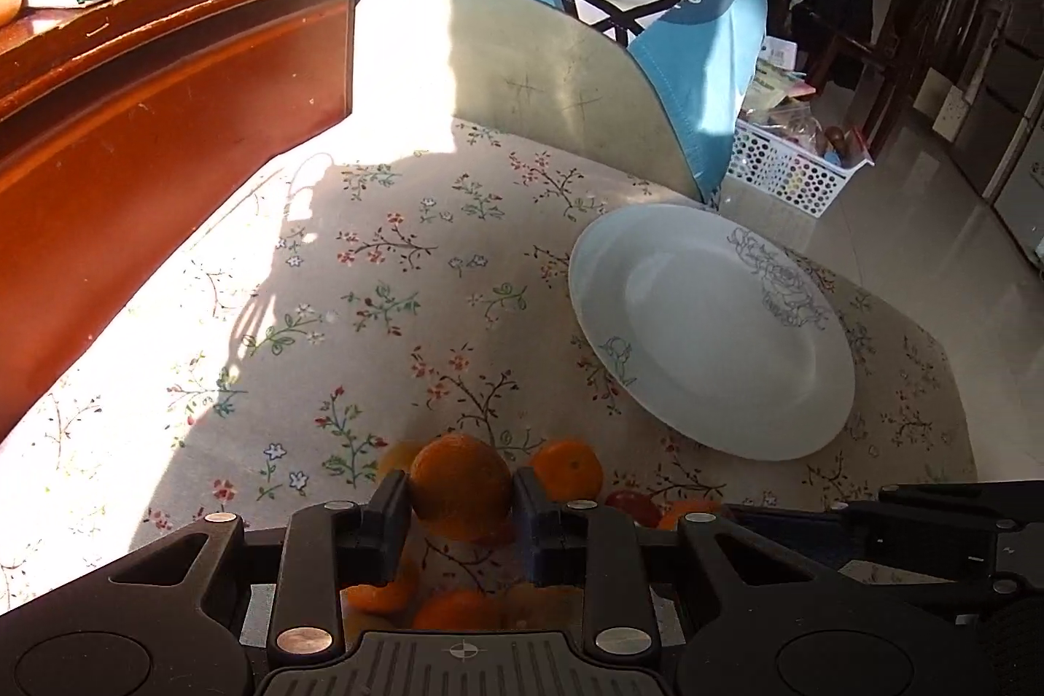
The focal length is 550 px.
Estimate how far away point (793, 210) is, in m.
1.150
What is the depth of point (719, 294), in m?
0.334
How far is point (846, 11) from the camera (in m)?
1.549
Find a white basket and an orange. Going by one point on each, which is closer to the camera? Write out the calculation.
White basket: at (794, 171), depth ≈ 107.0 cm
Orange: at (461, 490), depth ≈ 14.5 cm
Compare the depths: 14.5 < 107.0
Closer to the camera: orange
